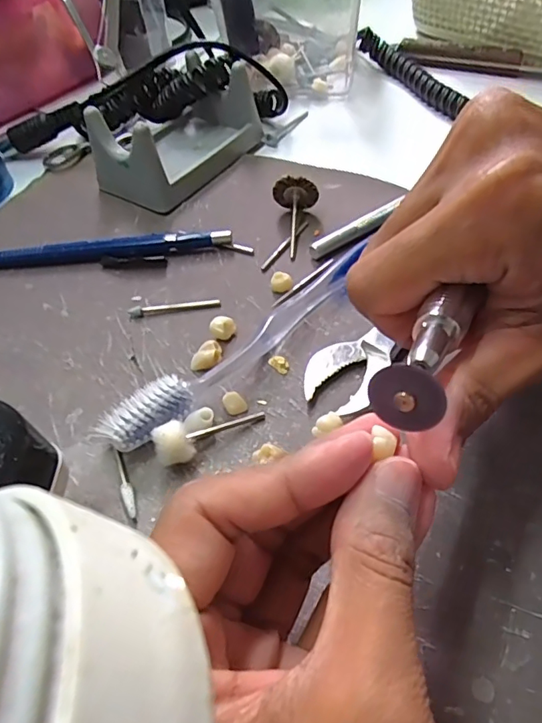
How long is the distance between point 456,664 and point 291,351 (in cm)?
13.8

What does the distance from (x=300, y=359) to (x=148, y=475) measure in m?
0.080

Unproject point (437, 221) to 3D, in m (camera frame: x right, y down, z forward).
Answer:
(0.043, -0.035, 0.132)

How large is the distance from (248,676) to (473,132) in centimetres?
14.2

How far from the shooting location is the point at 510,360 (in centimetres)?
13.6

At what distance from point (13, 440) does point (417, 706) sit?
12.5 cm

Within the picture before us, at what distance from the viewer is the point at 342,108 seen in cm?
38.2

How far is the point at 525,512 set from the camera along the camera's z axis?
169 mm

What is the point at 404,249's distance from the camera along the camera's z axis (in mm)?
139

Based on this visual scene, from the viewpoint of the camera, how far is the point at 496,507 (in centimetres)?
17.1

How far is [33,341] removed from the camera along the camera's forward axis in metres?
0.244

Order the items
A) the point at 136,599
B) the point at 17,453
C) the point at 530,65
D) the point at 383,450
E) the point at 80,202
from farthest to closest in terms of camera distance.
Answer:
the point at 530,65 → the point at 80,202 → the point at 17,453 → the point at 383,450 → the point at 136,599

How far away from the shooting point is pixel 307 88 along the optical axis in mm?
380

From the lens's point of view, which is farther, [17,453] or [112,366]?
[112,366]

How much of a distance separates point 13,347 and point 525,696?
24.2 centimetres

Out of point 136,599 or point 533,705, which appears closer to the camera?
point 136,599

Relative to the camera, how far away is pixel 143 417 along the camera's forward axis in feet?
0.637

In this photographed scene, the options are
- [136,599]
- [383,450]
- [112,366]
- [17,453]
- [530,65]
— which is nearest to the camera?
[136,599]

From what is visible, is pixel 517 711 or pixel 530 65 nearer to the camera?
pixel 517 711

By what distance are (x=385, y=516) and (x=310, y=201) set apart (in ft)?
0.699

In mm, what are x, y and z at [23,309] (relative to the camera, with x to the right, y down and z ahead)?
(-117, -23, 258)

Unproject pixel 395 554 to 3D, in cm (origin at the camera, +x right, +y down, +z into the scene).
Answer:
(2.7, 4.2, 10.4)

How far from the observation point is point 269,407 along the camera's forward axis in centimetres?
20.8
